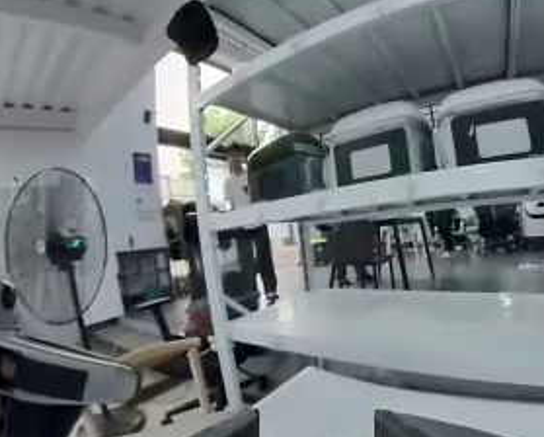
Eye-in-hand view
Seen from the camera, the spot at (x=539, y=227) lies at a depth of 370.0 centimetres.
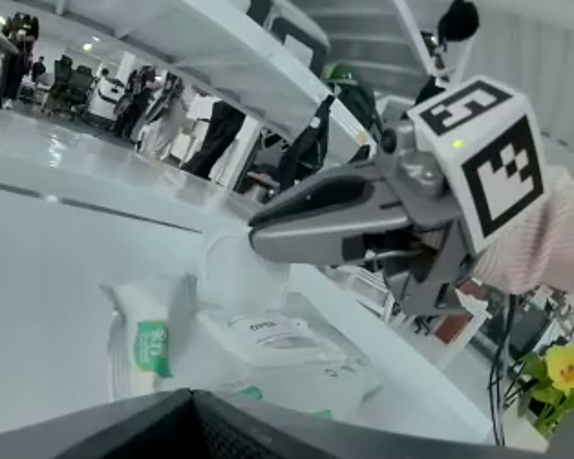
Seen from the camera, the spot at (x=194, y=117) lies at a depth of 344.1 centimetres.
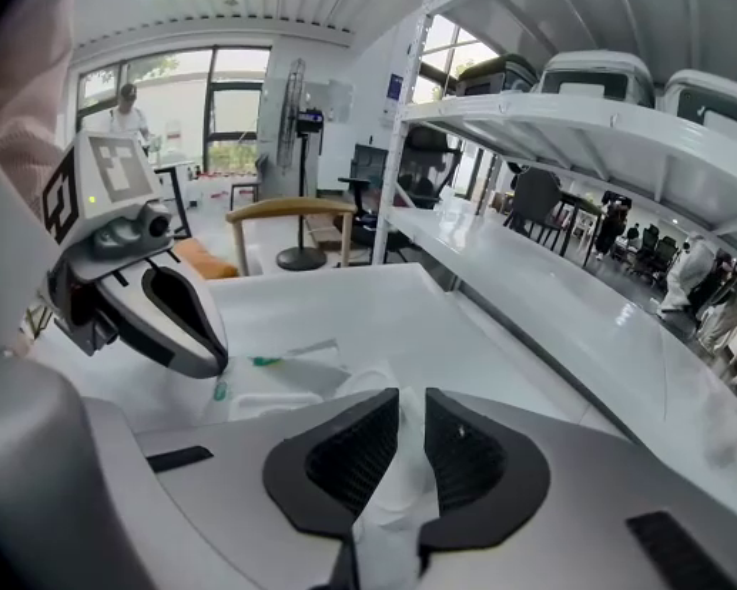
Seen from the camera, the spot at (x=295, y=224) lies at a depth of 243.3 centimetres.
